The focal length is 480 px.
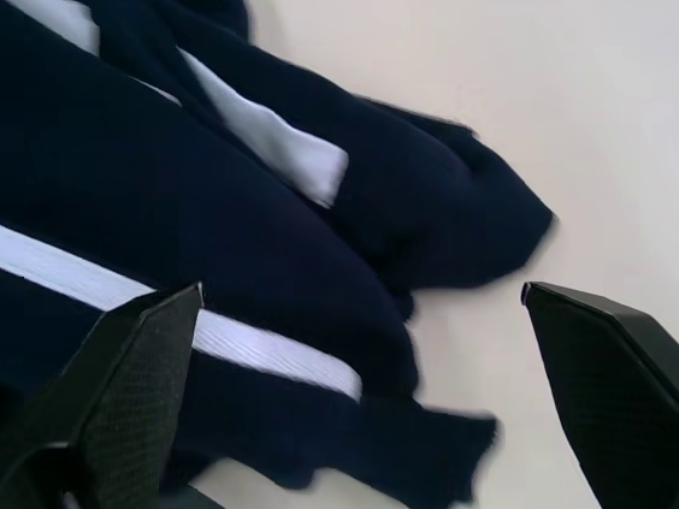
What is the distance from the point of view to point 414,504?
0.480 ft

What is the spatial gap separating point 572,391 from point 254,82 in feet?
0.433

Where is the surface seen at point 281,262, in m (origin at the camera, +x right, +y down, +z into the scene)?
(-0.016, 0.002, 0.129)

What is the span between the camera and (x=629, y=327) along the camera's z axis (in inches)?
2.81

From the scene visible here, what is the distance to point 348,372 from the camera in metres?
0.130

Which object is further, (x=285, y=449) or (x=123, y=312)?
(x=285, y=449)

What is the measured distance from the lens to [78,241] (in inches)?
4.56

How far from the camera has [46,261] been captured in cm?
11.3

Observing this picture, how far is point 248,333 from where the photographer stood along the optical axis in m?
0.119

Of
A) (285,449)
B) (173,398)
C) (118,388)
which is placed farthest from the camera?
(285,449)

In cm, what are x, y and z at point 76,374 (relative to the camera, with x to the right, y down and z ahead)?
(-3.5, 1.6, 6.1)

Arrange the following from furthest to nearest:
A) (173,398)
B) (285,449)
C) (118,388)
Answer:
(285,449), (173,398), (118,388)

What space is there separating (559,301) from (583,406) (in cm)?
1.9

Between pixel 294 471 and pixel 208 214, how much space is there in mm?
73

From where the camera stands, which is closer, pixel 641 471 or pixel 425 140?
pixel 641 471

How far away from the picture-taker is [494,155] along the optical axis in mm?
179

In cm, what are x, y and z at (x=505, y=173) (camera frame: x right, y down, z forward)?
(6.0, -2.9, 17.4)

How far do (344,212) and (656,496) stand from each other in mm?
113

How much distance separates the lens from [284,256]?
0.130 m

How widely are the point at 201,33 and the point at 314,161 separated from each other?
0.198 ft

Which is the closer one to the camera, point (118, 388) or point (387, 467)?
point (118, 388)

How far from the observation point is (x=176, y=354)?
8.9cm

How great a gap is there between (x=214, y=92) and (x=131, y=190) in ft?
0.173
